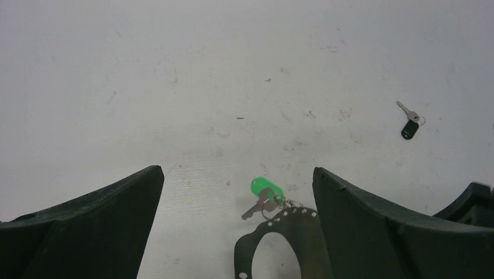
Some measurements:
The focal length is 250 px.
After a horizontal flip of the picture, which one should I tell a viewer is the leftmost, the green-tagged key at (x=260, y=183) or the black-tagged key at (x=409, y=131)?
the black-tagged key

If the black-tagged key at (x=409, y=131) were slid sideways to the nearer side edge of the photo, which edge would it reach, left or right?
right

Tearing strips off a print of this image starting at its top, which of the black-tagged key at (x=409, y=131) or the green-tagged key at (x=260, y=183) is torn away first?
the black-tagged key

